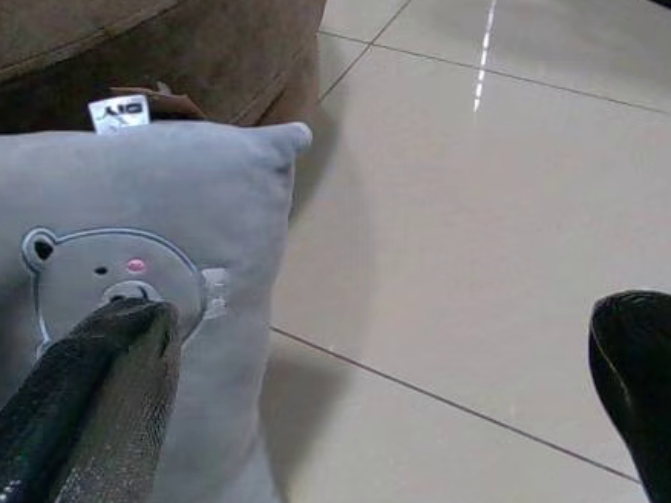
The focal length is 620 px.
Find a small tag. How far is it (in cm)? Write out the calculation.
Location: (127, 111)
Edge pixels: (92, 119), (148, 108)
Size in pixels = sqrt((148 - 92)^2 + (119 - 108)^2) = 57 px
Actual size ≈ 2.9 cm
Depth = focal length * actual size / size in pixels = 620 * 2.9 / 57 = 31.5 cm
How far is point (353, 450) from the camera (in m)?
0.58
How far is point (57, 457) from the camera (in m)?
0.06
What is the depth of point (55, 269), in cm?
29.9
